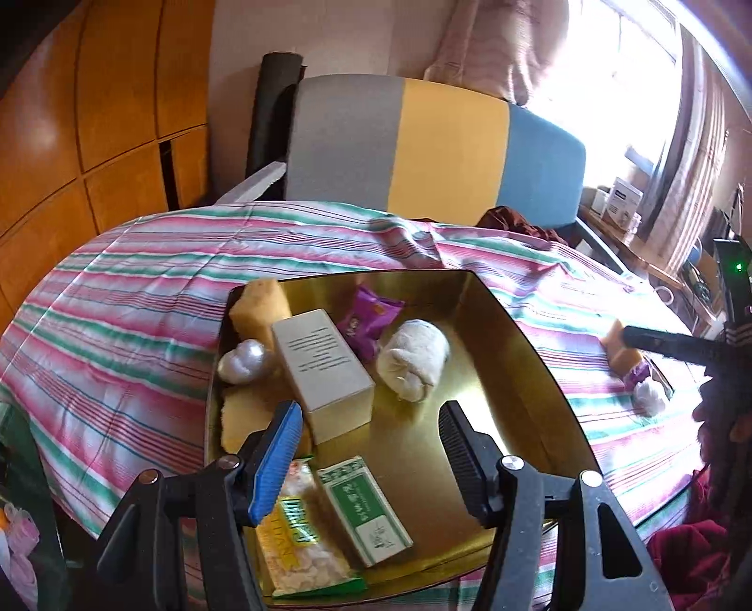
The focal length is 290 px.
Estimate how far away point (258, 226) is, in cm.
46.3
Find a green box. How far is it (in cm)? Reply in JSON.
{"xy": [364, 510], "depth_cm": 15.1}
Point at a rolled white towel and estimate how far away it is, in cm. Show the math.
Pixel: (416, 360)
Edge pixels: (389, 338), (439, 381)
Apparent size = √((439 - 389)² + (381 - 338)²) = 66 px
Physical size ≈ 5.8 cm
Depth = focal length · physical size / apparent size = 290 · 5.8 / 66 = 25.5 cm
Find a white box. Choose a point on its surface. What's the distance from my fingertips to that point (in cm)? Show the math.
Where the fingertips would meet: at (369, 403), depth ≈ 13.1 cm
White box: at (325, 372), depth ≈ 20.3 cm
Forward = object depth - fingertip depth = 20.3 - 13.1 = 7.2 cm
Right of the fingertips ≈ -3.2 cm
Down from the fingertips ≈ -0.3 cm
Total distance = √(forward² + right² + down²) = √(7.2² + (-3.2)² + (-0.3)²) = 7.9 cm
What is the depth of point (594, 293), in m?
0.463
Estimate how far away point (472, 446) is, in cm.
8.4
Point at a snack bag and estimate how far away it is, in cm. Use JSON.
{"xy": [301, 531], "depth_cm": 14.2}
